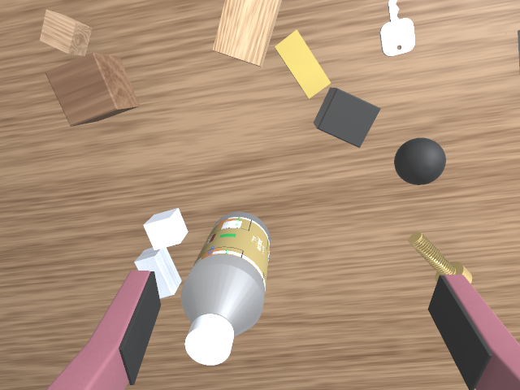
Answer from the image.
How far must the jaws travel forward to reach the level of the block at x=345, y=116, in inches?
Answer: Around 7.7 in to go.
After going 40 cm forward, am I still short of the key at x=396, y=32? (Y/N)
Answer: N
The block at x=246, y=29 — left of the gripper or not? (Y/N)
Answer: Y
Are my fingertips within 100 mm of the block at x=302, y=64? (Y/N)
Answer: N
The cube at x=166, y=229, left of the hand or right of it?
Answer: Left, that's it.
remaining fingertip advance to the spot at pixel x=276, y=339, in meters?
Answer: 0.190 m or so.
